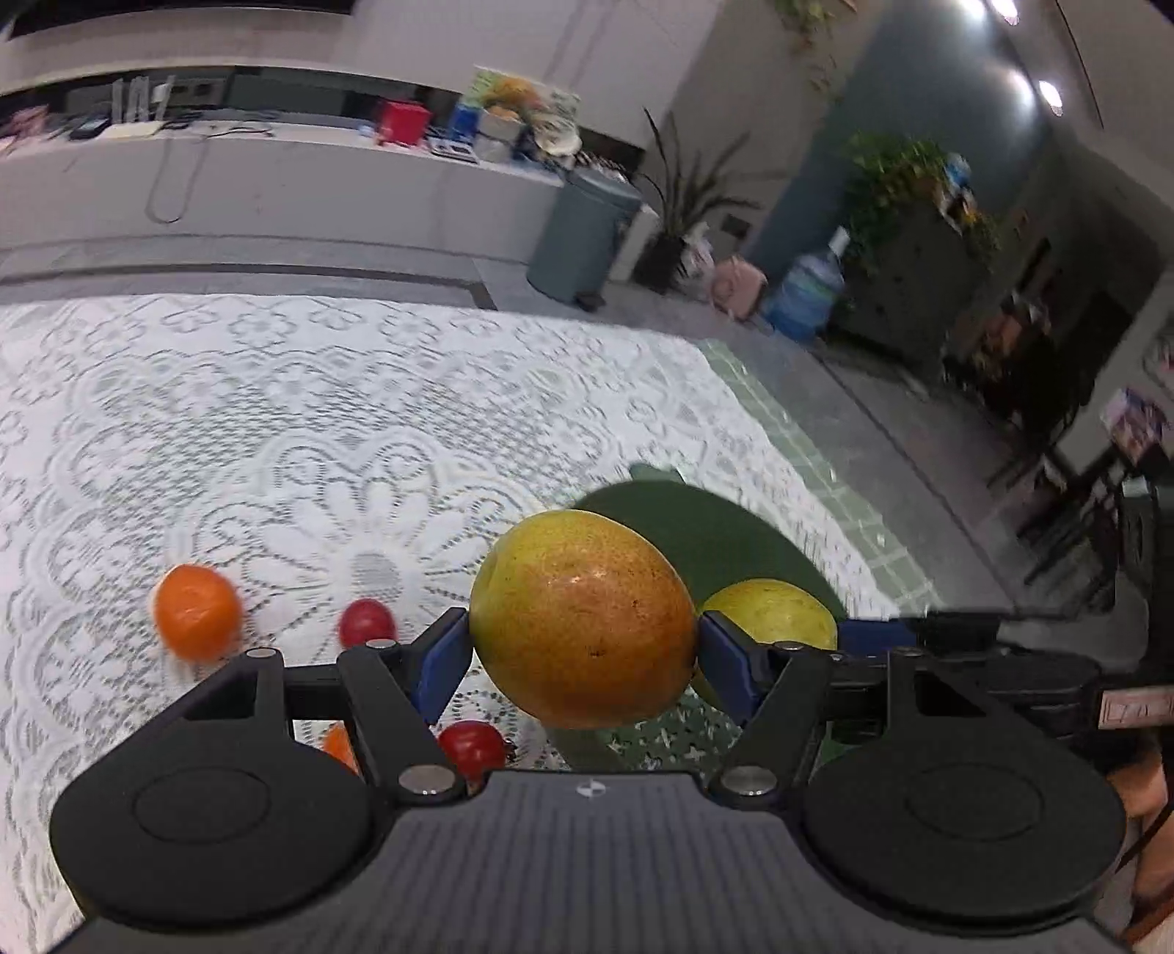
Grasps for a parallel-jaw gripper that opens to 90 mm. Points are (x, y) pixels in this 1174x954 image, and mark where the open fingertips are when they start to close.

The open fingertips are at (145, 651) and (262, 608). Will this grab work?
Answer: Yes

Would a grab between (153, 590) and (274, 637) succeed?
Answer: Yes

